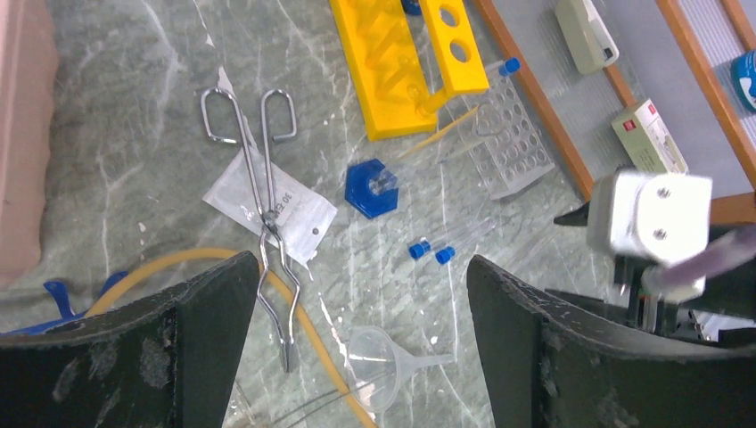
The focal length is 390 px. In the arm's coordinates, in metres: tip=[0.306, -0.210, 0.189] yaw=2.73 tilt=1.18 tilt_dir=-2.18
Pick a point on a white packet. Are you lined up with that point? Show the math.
White packet: pixel (306, 211)
Going straight down, the gripper lands at: (274, 286)
Error right in the picture ≈ 0.021 m
Error up in the picture ≈ 0.064 m
Picture right, in the arm's axes = (cos(yaw), sin(yaw)) = (cos(2.73), sin(2.73)) = (-0.916, 0.400)
Picture up, in the arm's axes = (-sin(yaw), cos(yaw)) = (-0.400, -0.916)
Move = error right × picture right + error up × picture up = 0.021 × (-0.916, 0.400) + 0.064 × (-0.400, -0.916) = (-0.045, -0.050) m
Goal = tip + move = (0.306, -0.210) + (-0.045, -0.050) = (0.261, -0.260) m
Distance to move = √((-0.045)² + (-0.050)²) = 0.067 m
Lined up (within 0.02 m)? 0.067 ≥ 0.02, so no
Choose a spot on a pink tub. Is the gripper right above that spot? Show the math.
Pink tub: pixel (27, 44)
Going straight down, the gripper lands at: (274, 286)
Error right in the picture ≈ -0.152 m
Error up in the picture ≈ 0.114 m
Picture right, in the arm's axes = (cos(yaw), sin(yaw)) = (cos(2.73), sin(2.73)) = (-0.916, 0.400)
Picture up, in the arm's axes = (-sin(yaw), cos(yaw)) = (-0.400, -0.916)
Move = error right × picture right + error up × picture up = -0.152 × (-0.916, 0.400) + 0.114 × (-0.400, -0.916) = (0.094, -0.165) m
Goal = tip + move = (0.306, -0.210) + (0.094, -0.165) = (0.400, -0.375) m
Distance to move = √(0.094² + (-0.165)²) = 0.190 m
Lined up (within 0.02 m)? 0.190 ≥ 0.02, so no
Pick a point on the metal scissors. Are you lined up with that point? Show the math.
Metal scissors: pixel (266, 209)
Going straight down, the gripper lands at: (274, 286)
Error right in the picture ≈ -0.012 m
Error up in the picture ≈ 0.062 m
Picture right, in the arm's axes = (cos(yaw), sin(yaw)) = (cos(2.73), sin(2.73)) = (-0.916, 0.400)
Picture up, in the arm's axes = (-sin(yaw), cos(yaw)) = (-0.400, -0.916)
Move = error right × picture right + error up × picture up = -0.012 × (-0.916, 0.400) + 0.062 × (-0.400, -0.916) = (-0.014, -0.062) m
Goal = tip + move = (0.306, -0.210) + (-0.014, -0.062) = (0.292, -0.272) m
Distance to move = √((-0.014)² + (-0.062)²) = 0.064 m
Lined up (within 0.02 m)? 0.064 ≥ 0.02, so no
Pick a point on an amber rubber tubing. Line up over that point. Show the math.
Amber rubber tubing: pixel (198, 253)
Going straight down, the gripper lands at: (274, 286)
Error right in the picture ≈ -0.058 m
Error up in the picture ≈ 0.020 m
Picture right, in the arm's axes = (cos(yaw), sin(yaw)) = (cos(2.73), sin(2.73)) = (-0.916, 0.400)
Picture up, in the arm's axes = (-sin(yaw), cos(yaw)) = (-0.400, -0.916)
Move = error right × picture right + error up × picture up = -0.058 × (-0.916, 0.400) + 0.020 × (-0.400, -0.916) = (0.045, -0.042) m
Goal = tip + move = (0.306, -0.210) + (0.045, -0.042) = (0.351, -0.252) m
Distance to move = √(0.045² + (-0.042)²) = 0.062 m
Already lined up (within 0.02 m)? 0.062 ≥ 0.02, so no
